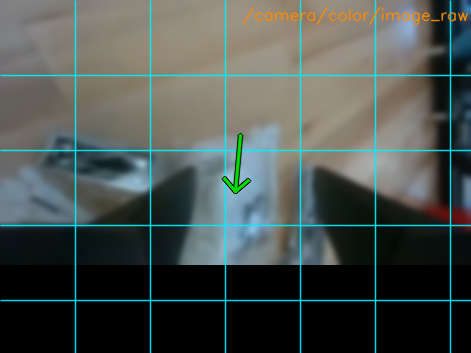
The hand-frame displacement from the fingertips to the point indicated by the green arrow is 1.1 cm to the left, 1.6 cm down and 1.2 cm forward.
